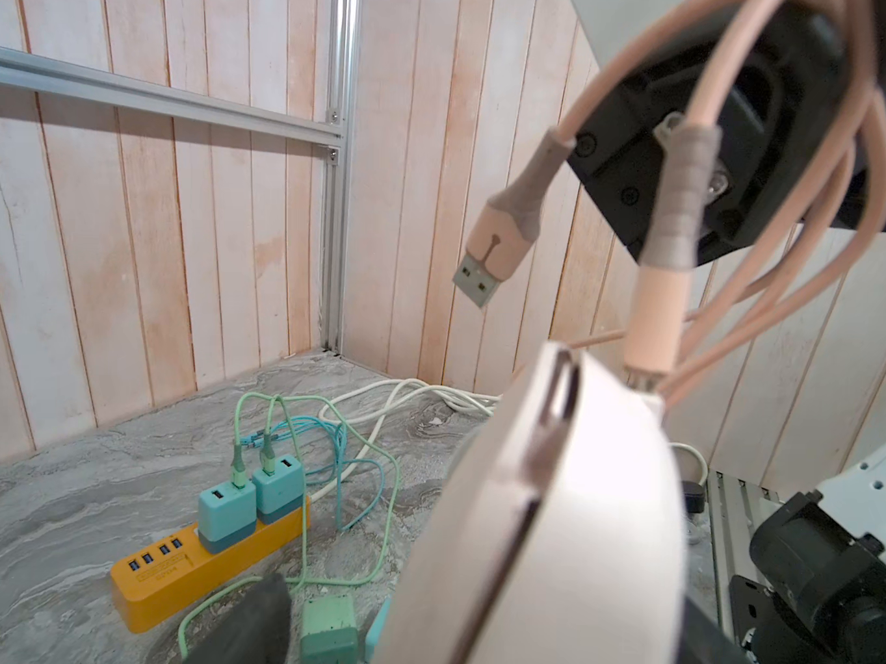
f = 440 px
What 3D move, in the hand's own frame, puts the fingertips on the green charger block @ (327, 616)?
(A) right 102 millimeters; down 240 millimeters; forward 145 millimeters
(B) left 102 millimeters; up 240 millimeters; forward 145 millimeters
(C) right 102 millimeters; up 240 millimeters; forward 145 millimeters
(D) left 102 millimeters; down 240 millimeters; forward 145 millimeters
D
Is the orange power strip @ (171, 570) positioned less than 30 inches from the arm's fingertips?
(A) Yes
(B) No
A
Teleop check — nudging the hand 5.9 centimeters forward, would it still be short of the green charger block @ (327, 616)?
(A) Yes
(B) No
A
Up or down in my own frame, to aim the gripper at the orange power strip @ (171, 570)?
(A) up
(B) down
B
